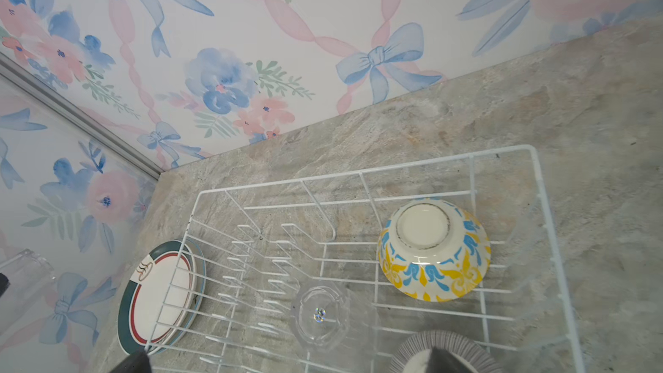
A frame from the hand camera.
### Scanning this image right to left, as in Arabic, would you reach the yellow-blue patterned bowl @ 434,240 after or before the centre?
Before.

### If the camera had to dodge the yellow-blue patterned bowl @ 434,240, which way should it dodge, left or right?
Left.

